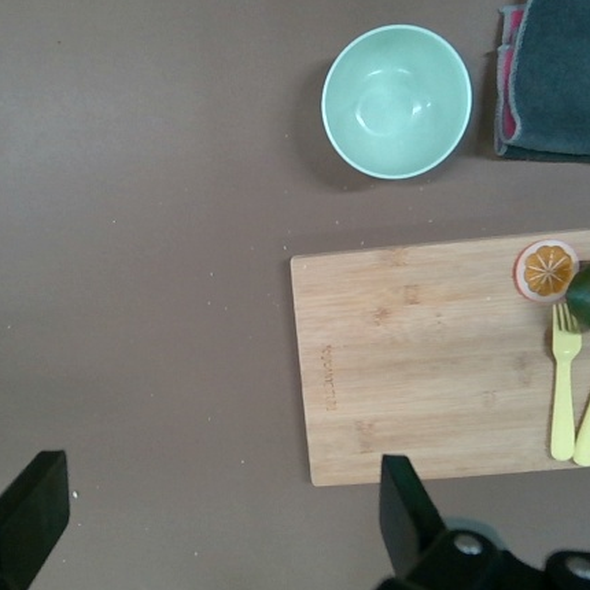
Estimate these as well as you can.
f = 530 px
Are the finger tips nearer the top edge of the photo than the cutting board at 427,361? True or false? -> False.
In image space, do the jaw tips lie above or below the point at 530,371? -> Below.
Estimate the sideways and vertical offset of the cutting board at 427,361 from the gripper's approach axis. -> 0.171 m right, then 0.064 m down.
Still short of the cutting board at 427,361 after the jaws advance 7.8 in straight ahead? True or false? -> true
